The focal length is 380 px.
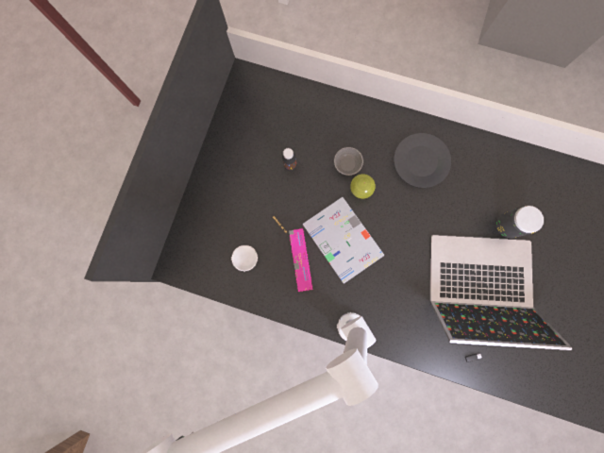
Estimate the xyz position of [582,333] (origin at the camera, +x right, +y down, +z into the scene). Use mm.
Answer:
(877, 335, 1181)

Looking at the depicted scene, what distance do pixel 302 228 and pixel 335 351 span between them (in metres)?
1.04

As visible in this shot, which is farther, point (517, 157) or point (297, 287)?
point (517, 157)

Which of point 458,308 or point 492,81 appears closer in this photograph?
point 458,308

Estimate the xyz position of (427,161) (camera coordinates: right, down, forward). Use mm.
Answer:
(421, -218, 1273)

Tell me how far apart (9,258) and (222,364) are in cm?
134.6

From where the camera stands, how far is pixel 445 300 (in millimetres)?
1195

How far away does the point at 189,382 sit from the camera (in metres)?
2.00

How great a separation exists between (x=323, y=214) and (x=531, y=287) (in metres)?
0.70

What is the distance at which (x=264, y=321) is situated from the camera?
2.04m

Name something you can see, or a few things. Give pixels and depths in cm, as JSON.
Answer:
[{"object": "book", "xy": [343, 240], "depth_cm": 123.6}, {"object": "bowl", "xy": [348, 160], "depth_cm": 128.1}, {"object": "plate", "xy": [422, 159], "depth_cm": 127.5}, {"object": "box", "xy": [300, 260], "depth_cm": 119.8}]

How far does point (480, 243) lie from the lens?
122.0cm

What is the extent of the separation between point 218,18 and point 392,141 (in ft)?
2.19

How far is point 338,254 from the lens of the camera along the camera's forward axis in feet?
4.03

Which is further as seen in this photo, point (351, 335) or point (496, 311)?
point (496, 311)

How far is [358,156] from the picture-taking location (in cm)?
126.6

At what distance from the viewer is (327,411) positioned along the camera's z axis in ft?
6.43

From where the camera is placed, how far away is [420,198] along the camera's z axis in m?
1.26
